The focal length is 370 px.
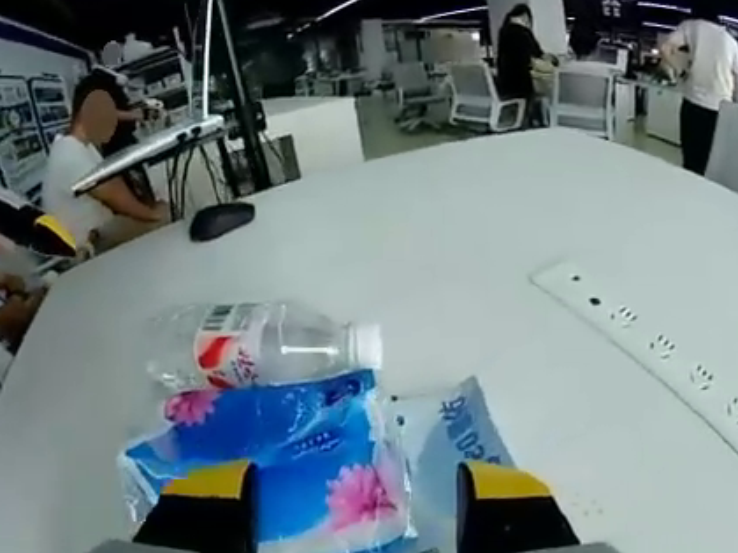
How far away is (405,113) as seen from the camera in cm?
451.2

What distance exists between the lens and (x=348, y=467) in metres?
0.15

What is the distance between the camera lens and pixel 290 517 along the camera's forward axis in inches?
5.51

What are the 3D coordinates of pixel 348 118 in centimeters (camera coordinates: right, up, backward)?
(-10.2, 87.4, -191.7)

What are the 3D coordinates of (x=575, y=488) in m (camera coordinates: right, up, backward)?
(0.111, -0.109, -0.149)

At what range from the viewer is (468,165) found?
23.37 inches

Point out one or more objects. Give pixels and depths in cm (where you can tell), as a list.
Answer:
- clear water bottle [262, 343]
- blue tissue pack [292, 495]: 14.4 cm

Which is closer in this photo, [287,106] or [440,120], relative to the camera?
[287,106]

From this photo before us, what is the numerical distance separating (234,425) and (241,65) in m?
0.69

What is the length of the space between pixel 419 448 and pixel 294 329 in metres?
0.10

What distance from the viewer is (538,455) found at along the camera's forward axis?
172 mm

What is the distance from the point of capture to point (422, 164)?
2.057 ft

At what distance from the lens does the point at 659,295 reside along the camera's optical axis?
26.0cm

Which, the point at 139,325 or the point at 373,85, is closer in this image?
the point at 139,325

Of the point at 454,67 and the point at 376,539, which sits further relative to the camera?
the point at 454,67

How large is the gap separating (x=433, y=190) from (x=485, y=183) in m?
0.08

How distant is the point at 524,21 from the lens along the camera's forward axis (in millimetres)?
2584

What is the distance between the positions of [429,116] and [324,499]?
4.85 meters
